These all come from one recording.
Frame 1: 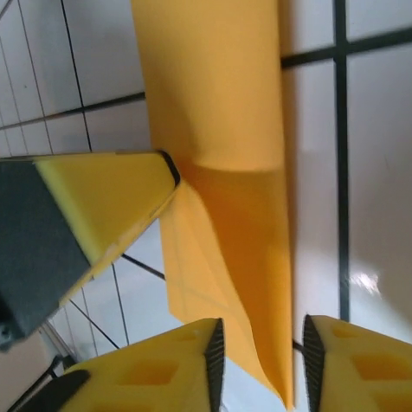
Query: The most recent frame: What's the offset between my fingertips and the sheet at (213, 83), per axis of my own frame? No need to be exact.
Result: 18 mm left, 57 mm up, 64 mm forward
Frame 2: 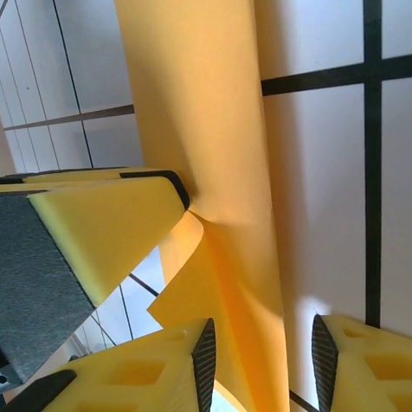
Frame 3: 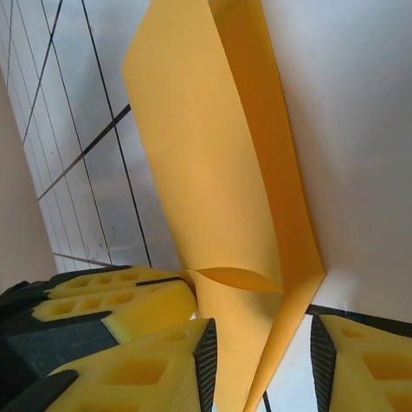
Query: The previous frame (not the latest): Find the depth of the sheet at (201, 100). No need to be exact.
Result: 107 mm
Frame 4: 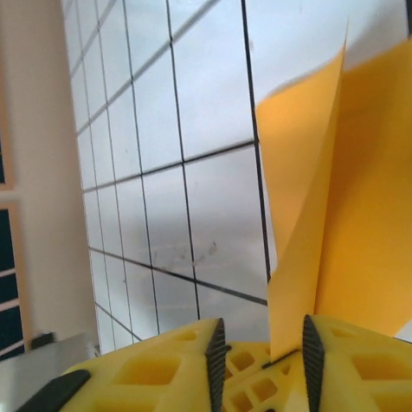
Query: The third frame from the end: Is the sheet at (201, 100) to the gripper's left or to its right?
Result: Left
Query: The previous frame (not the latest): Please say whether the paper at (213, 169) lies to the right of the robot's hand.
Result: No
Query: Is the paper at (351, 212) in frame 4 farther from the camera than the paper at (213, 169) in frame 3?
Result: Yes
